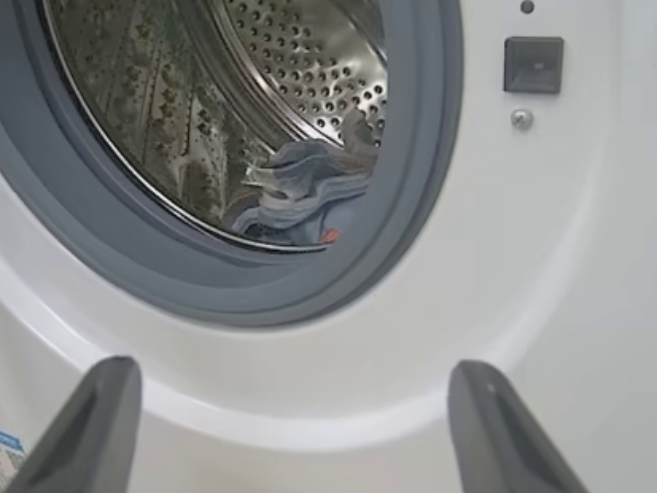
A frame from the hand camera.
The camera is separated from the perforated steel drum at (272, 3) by 771 mm.
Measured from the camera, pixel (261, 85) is 809 mm away.
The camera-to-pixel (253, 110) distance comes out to 791 mm.
